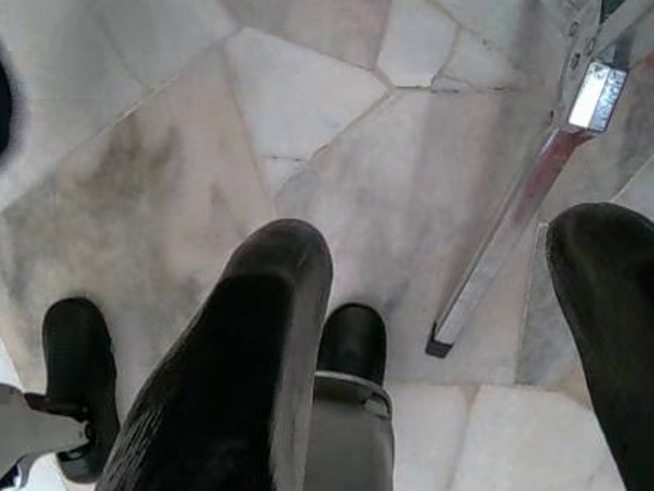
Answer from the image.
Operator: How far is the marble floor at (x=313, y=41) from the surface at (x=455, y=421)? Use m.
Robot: About 0.420 metres.
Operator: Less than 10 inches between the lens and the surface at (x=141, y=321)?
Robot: No
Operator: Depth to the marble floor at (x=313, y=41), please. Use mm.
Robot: 612 millimetres or so.
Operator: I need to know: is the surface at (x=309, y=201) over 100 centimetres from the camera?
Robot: No
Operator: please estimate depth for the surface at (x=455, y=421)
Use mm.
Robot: That's 625 millimetres.
